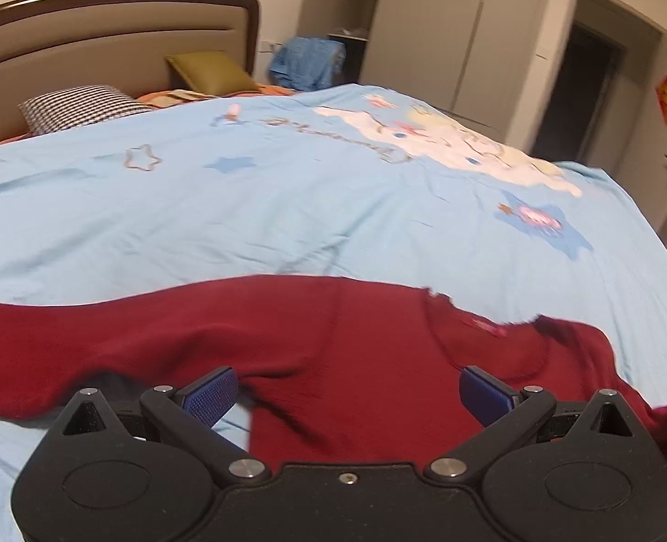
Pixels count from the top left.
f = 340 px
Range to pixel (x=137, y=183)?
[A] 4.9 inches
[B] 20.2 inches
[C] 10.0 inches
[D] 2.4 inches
B
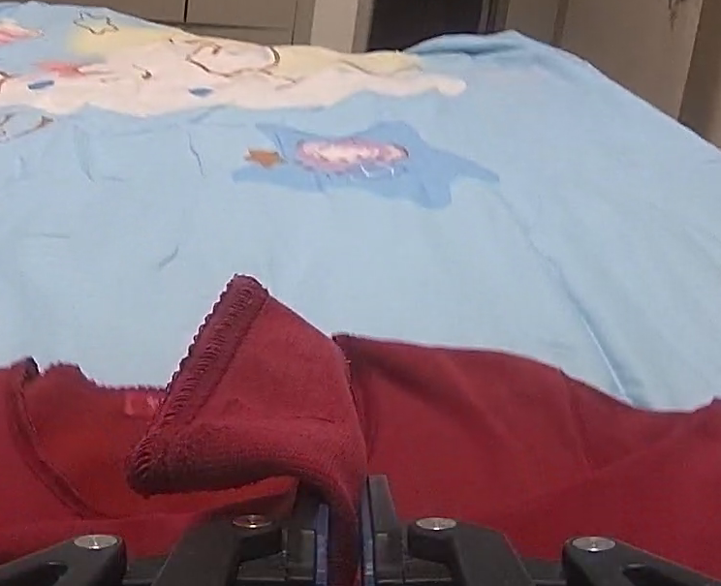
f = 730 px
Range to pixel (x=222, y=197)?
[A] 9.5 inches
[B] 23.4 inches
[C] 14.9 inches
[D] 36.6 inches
B
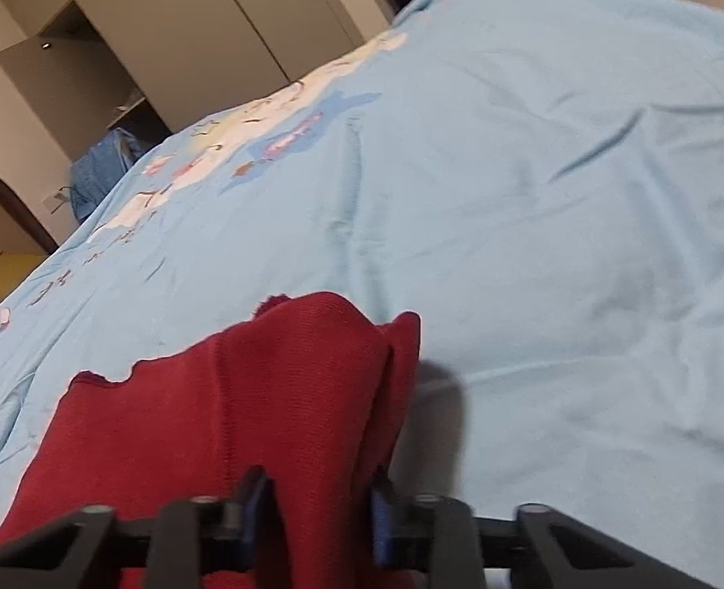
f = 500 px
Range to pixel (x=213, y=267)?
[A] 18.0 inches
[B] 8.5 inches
A
